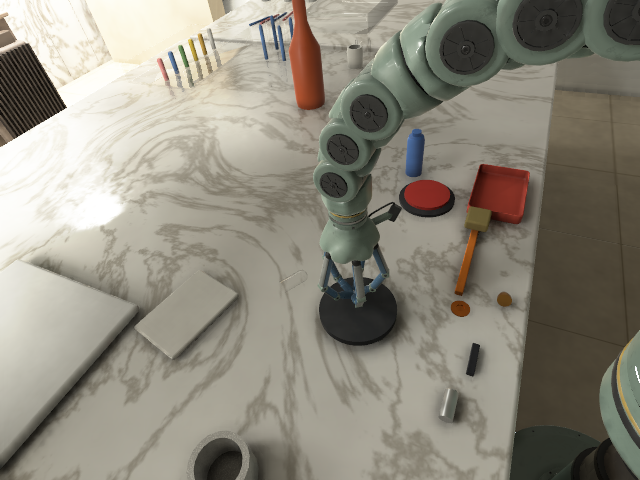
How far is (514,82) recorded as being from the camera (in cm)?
137.7

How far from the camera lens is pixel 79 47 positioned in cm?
417.0

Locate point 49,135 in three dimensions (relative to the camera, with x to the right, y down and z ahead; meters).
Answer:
(-0.993, -0.384, 1.454)

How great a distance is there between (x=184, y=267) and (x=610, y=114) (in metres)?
3.076

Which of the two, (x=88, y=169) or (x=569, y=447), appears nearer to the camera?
(x=569, y=447)

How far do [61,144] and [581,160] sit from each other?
2.703 metres

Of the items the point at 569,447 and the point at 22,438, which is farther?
the point at 569,447

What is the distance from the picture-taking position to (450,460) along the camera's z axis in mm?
587

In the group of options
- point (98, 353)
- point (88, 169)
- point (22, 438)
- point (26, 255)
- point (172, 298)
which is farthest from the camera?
point (88, 169)

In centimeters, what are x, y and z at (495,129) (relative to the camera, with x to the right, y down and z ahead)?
(52.5, -33.1, 118.5)

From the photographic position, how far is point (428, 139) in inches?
46.62

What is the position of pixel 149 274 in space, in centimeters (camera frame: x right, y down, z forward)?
(-39.3, 8.0, 91.3)

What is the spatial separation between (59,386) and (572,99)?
3.451 meters

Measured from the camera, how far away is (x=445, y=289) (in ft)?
2.627

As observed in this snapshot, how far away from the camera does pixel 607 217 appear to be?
6.767 ft

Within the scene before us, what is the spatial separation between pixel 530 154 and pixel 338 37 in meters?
1.107

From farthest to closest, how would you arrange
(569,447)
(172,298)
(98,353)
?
(569,447), (172,298), (98,353)

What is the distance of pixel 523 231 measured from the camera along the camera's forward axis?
889 mm

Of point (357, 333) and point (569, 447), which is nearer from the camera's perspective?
point (357, 333)

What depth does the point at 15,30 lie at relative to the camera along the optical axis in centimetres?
361.6

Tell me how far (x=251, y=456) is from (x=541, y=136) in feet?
3.635

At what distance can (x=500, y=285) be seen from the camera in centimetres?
79.4

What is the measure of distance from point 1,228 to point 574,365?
78.32 inches
